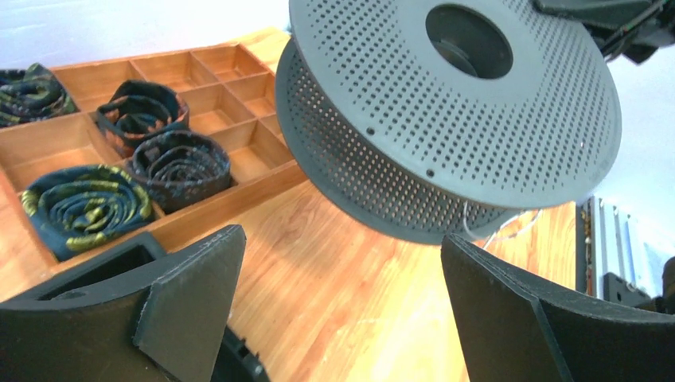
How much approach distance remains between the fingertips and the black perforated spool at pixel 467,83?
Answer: Roughly 6.9cm
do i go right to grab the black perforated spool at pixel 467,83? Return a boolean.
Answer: True
